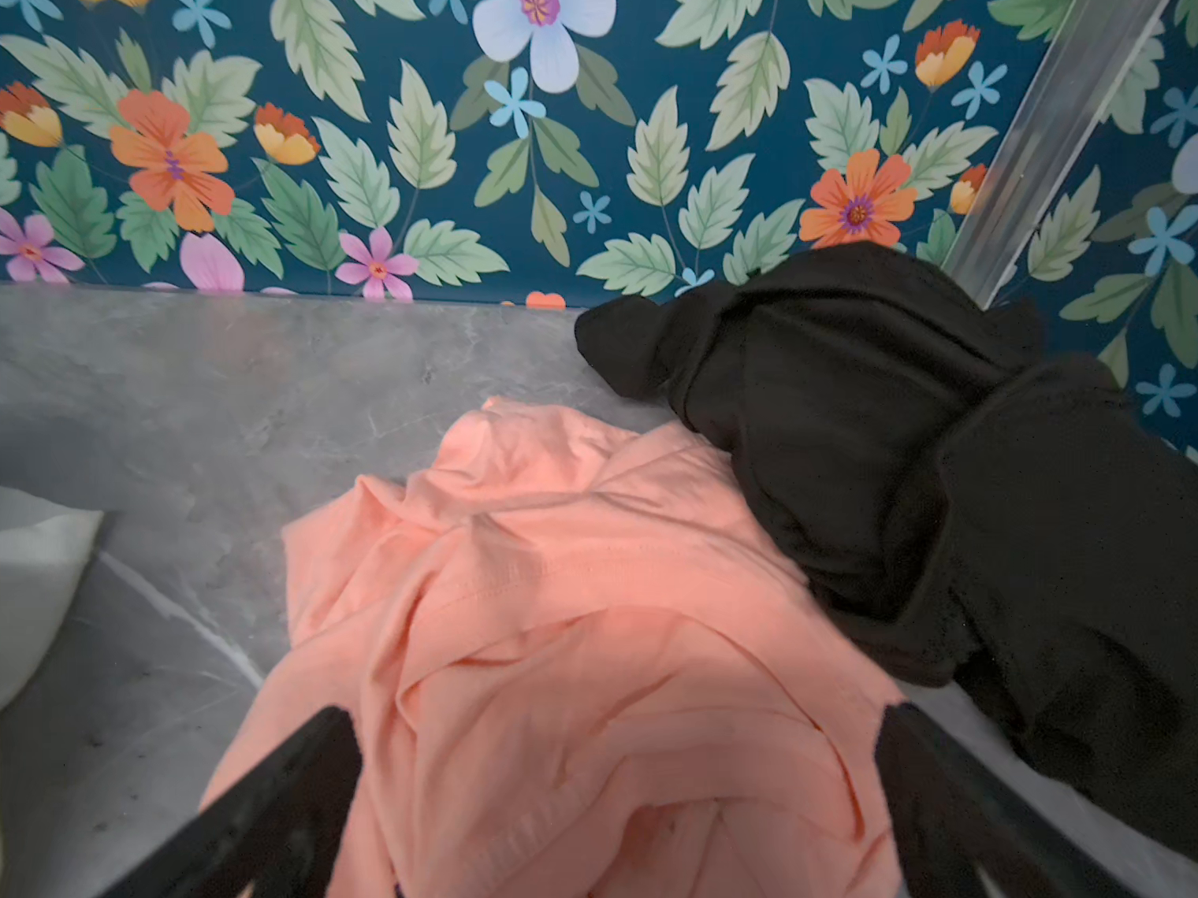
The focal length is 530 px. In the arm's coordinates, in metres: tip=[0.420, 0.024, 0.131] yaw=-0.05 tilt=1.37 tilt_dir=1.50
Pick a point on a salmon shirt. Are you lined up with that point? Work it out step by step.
Salmon shirt: pixel (562, 625)
Going straight down, the gripper lands at: (590, 876)
Error right in the image: about -0.012 m
Error up in the image: about 0.066 m
Image right, in the arm's axes = (cos(yaw), sin(yaw)) = (cos(-0.05), sin(-0.05)) = (0.999, -0.050)
Image up, in the arm's axes = (-sin(yaw), cos(yaw)) = (0.050, 0.999)
Move = error right * image right + error up * image up = -0.012 * (0.999, -0.050) + 0.066 * (0.050, 0.999) = (-0.009, 0.067) m
New position = tip + move = (0.420, 0.024) + (-0.009, 0.067) = (0.411, 0.091) m
Length of the move = sqrt((-0.009)^2 + 0.067^2) = 0.068 m
Lined up (within 0.02 m)? 0.068 >= 0.02, so no
